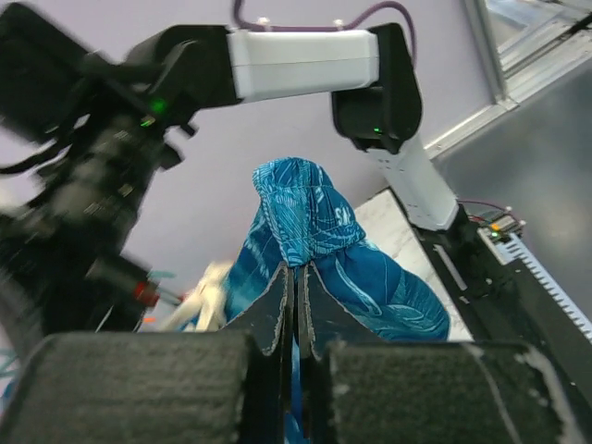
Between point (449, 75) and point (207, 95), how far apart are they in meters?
0.68

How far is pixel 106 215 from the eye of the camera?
213 millimetres

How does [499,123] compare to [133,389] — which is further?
[499,123]

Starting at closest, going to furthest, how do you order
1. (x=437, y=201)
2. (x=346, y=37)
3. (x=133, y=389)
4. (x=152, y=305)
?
(x=133, y=389) → (x=152, y=305) → (x=346, y=37) → (x=437, y=201)

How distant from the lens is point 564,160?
66.5 centimetres

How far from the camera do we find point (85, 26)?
0.59 m

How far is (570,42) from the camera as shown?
0.80m

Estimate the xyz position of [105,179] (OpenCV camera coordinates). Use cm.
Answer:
(-11.9, -2.7, 22.0)

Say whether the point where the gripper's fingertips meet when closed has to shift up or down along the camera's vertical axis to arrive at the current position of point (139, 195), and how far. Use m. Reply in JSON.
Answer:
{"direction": "up", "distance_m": 0.037}

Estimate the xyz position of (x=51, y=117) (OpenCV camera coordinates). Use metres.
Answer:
(-0.147, -0.063, 0.211)

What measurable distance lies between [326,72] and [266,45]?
0.242 feet

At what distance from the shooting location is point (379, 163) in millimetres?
487

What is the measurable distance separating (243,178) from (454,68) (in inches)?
20.63

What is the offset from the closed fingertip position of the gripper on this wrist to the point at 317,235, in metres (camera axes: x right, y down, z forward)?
(0.009, -0.013, 0.006)

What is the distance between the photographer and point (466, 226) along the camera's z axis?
58.4 cm

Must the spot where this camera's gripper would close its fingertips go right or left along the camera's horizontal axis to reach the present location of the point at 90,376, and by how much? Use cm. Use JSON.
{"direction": "left", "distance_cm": 1.7}

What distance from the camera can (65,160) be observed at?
22.3cm

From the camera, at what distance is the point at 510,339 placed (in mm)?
562

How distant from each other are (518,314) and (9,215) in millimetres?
646

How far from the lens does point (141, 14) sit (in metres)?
0.60

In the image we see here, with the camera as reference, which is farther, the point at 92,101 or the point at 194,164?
the point at 194,164

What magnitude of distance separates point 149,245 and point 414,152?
2.437ft

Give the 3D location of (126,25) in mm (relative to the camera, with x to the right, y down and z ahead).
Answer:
(-294, -333, 602)

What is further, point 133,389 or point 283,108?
point 283,108

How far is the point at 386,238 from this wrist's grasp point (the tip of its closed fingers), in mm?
683

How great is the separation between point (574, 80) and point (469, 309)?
1.768 ft

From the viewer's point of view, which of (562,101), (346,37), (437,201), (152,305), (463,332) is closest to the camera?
(152,305)
